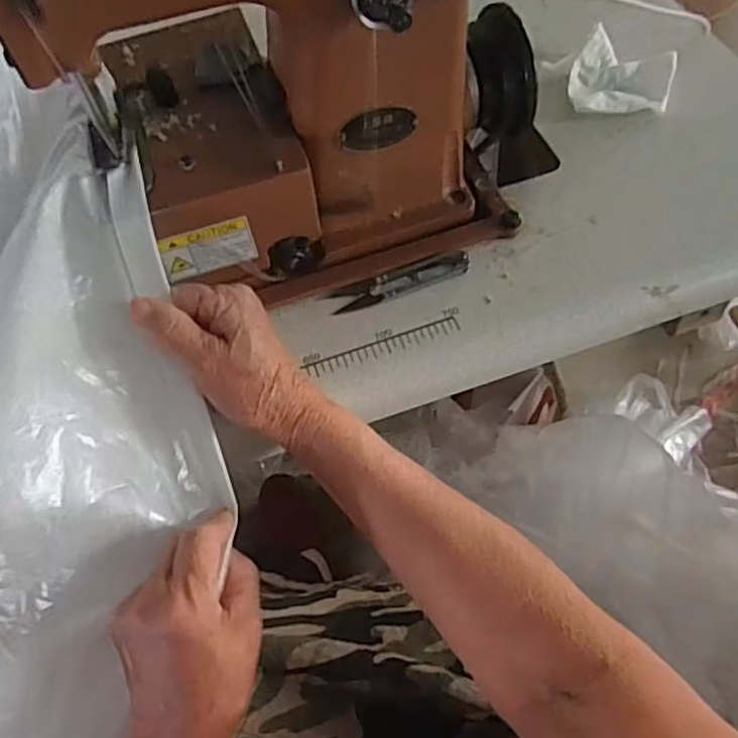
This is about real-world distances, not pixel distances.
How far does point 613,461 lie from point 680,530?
103 millimetres

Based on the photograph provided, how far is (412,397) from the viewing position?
0.45 meters

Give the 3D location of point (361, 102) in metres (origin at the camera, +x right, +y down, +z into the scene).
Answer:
(-0.005, -0.160, 0.392)

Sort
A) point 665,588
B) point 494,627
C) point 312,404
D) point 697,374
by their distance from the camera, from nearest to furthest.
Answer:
point 494,627 < point 312,404 < point 665,588 < point 697,374

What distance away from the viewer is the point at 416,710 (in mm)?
510

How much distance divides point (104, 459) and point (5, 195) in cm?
19.6

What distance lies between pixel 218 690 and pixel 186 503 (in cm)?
10.3

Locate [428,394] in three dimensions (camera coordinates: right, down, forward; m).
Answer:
(0.042, 0.018, 0.453)

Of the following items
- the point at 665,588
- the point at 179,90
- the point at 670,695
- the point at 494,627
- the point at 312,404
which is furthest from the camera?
the point at 665,588

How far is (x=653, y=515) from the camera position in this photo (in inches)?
29.43

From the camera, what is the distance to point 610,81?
56.4cm

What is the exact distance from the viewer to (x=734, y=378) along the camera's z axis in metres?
1.20

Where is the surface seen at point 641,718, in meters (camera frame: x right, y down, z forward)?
(0.118, 0.151, 0.282)

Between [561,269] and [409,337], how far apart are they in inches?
4.73

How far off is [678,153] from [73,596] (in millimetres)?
527

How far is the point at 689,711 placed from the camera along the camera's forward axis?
0.29 meters

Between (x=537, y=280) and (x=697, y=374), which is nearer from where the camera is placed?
(x=537, y=280)

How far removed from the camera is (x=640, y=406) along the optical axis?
3.202ft

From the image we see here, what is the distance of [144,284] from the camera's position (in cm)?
38.6

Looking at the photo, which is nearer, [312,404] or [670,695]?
[670,695]

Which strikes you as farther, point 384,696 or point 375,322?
point 384,696

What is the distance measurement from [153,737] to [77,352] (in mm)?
206

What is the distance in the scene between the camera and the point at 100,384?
0.37 meters
